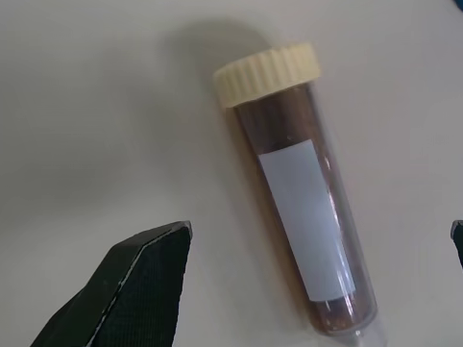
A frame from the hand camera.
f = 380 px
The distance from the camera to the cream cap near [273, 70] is 12.1 centimeters.
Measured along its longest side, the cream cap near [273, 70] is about 3.6 centimeters.
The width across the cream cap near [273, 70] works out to 1.3 centimeters.
